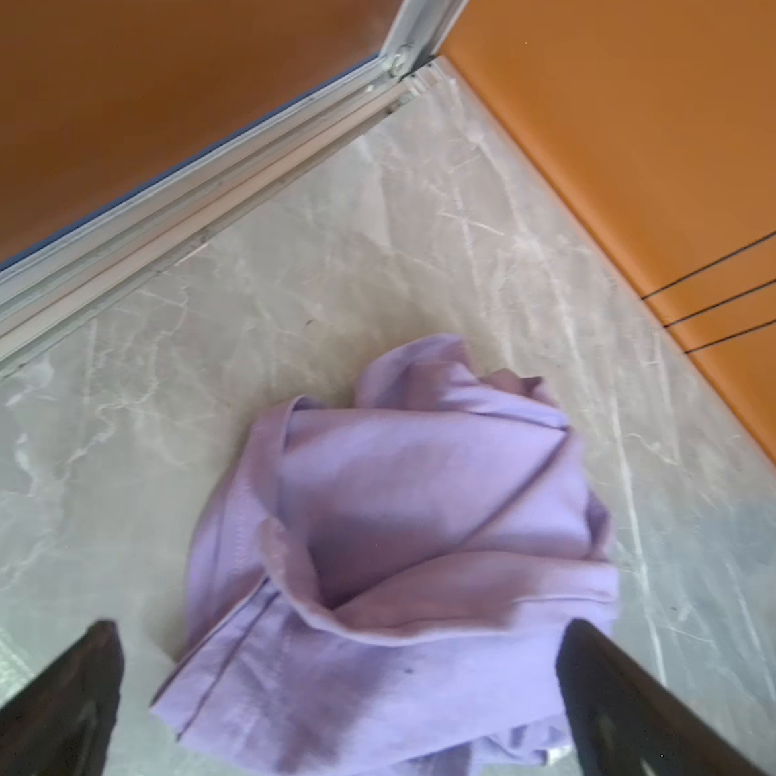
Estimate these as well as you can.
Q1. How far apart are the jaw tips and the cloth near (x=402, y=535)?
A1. 14.1 cm

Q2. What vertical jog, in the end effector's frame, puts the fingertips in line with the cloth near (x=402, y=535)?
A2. 7.8 cm down

